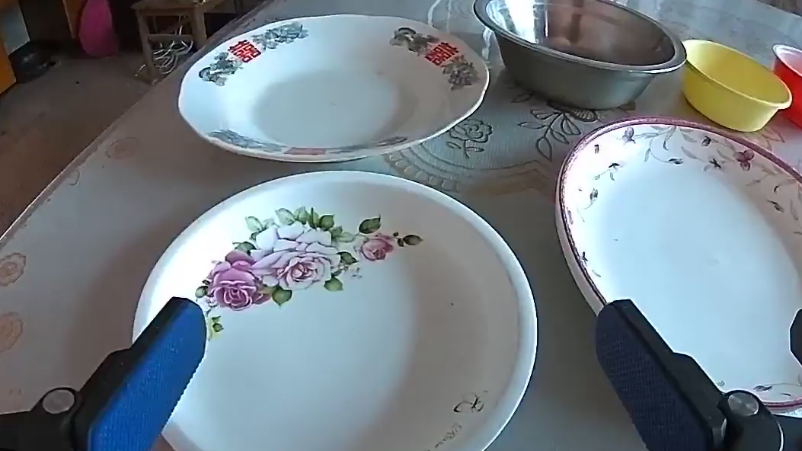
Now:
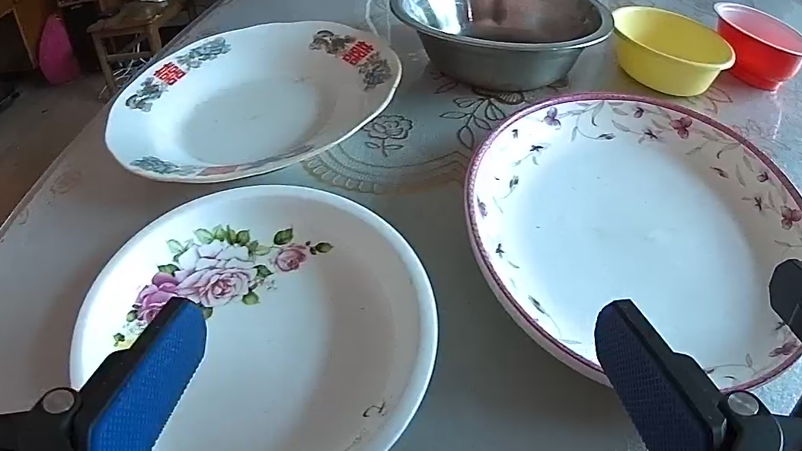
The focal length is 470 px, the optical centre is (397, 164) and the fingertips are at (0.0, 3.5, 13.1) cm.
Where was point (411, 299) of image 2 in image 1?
[510, 297]
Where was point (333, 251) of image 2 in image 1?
[422, 244]
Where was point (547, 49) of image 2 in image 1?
[625, 70]
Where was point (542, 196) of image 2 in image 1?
[619, 210]
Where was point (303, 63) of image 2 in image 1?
[383, 57]
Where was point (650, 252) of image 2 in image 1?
[715, 274]
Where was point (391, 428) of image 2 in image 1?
[490, 426]
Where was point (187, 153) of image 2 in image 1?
[263, 132]
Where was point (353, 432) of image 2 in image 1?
[445, 427]
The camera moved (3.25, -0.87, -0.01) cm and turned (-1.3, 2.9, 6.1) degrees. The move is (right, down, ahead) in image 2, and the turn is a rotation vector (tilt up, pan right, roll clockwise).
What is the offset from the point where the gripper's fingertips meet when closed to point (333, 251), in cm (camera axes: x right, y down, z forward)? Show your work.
In image 1: (422, 244)
Lens distortion: small
Without the rotation = (422, 244) rotated by (1.3, -2.9, -6.1) degrees = (406, 231)
Shift in x = 406 - 333 = 73 px
Pixels from centre = 406 - 397 = 9 px
Depth = (focal length × move right - pixels from centre × move ahead) / shift = (470 × 3.25 - 9 × (-0.01)) / 73 = (1527.5 - (-0.09)) / 73 = 1527.59 / 73 = 20.9 cm
Right of the camera = (x - centre x) × depth / focal length = (333 - 397) × 20.9 / 470 = -2.8 cm
Down from the camera = (y - centre y) × depth / focal length = (251 - 164) × 20.9 / 470 = 3.9 cm
Offset = (right, down, depth) - fingertips = (-2.8, 3.9, 20.9) - (0.0, 3.5, 13.1) = (-2.8, 0.4, 7.8) cm
Between the fingers? no
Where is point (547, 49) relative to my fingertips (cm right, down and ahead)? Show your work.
In image 1: (625, 70)
Lens distortion: too large to triangulate
Estimated depth ≈ 27.3 cm
Right of the camera ≈ 9.3 cm
Down from the camera ≈ -7.1 cm
Offset = (right, down, depth) - fingertips = (9.3, -7.1, 27.3) - (0.0, 3.5, 13.1) = (9.3, -10.6, 14.2) cm
Between the fingers? no
